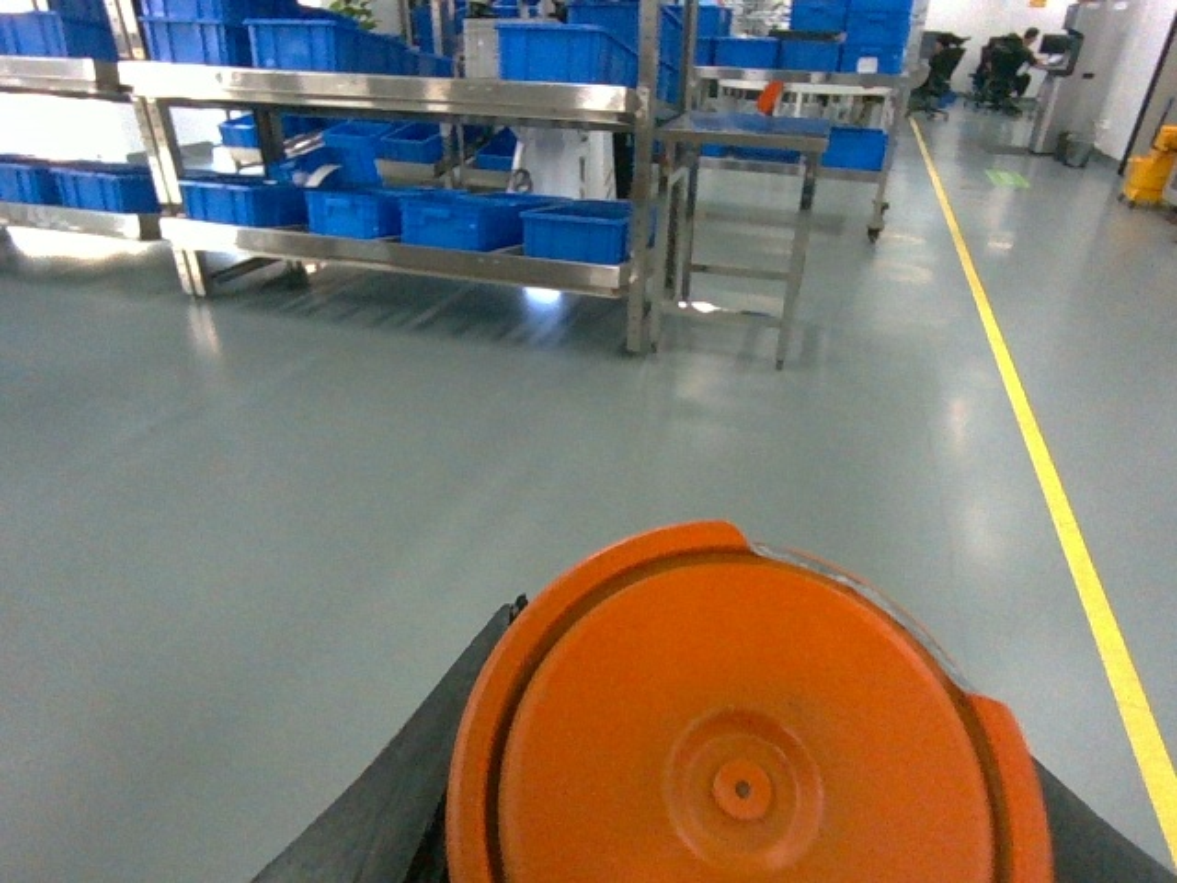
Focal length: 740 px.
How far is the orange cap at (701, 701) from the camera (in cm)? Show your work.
True span ≈ 5.1 cm
Endpoints: (468, 701), (997, 701)
Apparent span = 997 − 468 = 529 px
Depth = focal length × true span ÷ apparent span = 740 × 5.1 ÷ 529 = 7.1 cm
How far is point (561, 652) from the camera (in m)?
0.069
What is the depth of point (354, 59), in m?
2.463
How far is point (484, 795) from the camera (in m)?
0.072
